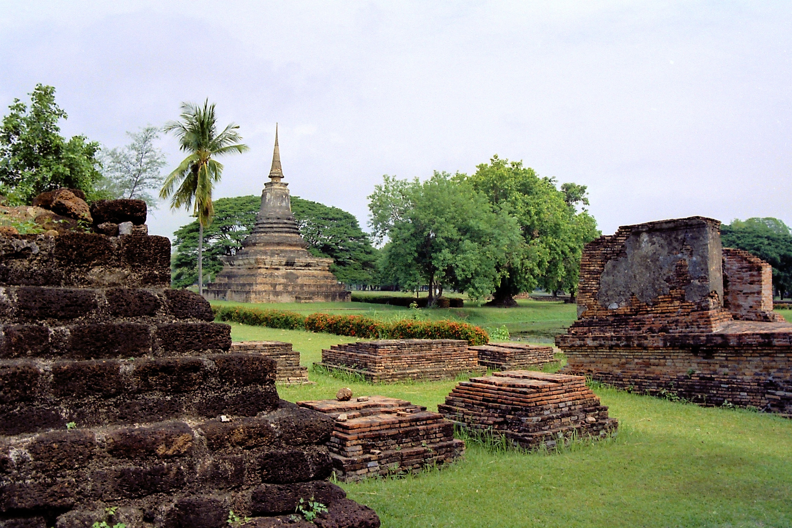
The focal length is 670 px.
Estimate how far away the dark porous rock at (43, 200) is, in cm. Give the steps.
Edge pixels: (31, 205), (57, 190)
Physical size: about 19.1 cm
Size in the image = sqrt((57 - 31)^2 + (205 - 190)^2) = 30 px
Distance from the camera = focal length * physical size / size in the image = 670 * 19.1 / 30 = 426.6 cm
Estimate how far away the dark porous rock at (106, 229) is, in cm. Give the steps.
Edge pixels: (94, 227), (118, 233)
Physical size: about 13.6 cm
Size in the image = sqrt((118 - 94)^2 + (233 - 227)^2) = 25 px
Distance from the camera = focal length * physical size / size in the image = 670 * 13.6 / 25 = 364.5 cm
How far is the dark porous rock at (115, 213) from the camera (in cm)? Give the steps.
Edge pixels: (90, 211), (146, 212)
Physical size: about 31.9 cm
Size in the image = sqrt((146 - 90)^2 + (212 - 211)^2) = 56 px
Distance from the camera = focal length * physical size / size in the image = 670 * 31.9 / 56 = 381.7 cm
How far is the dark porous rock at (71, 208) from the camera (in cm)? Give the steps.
Edge pixels: (50, 205), (91, 217)
Physical size: about 26.2 cm
Size in the image = sqrt((91 - 50)^2 + (217 - 205)^2) = 43 px
Distance from the camera = focal length * physical size / size in the image = 670 * 26.2 / 43 = 408.2 cm
